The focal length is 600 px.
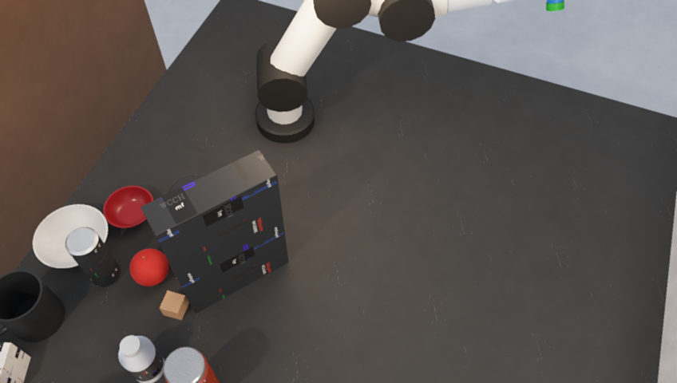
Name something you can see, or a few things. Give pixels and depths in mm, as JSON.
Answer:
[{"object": "bowl", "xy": [127, 207], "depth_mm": 1159}, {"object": "box", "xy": [222, 230], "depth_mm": 890}, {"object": "cube", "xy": [174, 305], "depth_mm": 1019}, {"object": "can", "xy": [93, 256], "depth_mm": 979}]

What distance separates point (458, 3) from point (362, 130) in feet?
1.18

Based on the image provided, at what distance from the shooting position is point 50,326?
100.5cm

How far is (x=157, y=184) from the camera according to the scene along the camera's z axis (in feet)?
3.91

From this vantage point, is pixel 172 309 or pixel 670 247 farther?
pixel 670 247

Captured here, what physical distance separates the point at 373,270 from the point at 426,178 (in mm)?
237

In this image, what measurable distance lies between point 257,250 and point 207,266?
93mm

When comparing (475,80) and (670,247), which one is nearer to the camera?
(670,247)

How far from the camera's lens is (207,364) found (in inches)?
34.33

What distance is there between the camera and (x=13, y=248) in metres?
1.50

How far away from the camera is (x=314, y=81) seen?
1349 mm

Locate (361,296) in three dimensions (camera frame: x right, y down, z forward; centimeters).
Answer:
(4.1, 18.8, 106.8)

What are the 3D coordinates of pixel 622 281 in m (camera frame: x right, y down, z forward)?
(0.519, 0.164, 1.091)

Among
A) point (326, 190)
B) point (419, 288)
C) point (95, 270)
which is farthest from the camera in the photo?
point (326, 190)

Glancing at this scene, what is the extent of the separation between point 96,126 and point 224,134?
1.930ft

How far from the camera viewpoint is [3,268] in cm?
148.5

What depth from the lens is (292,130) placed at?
4.027ft

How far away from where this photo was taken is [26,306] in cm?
104.6
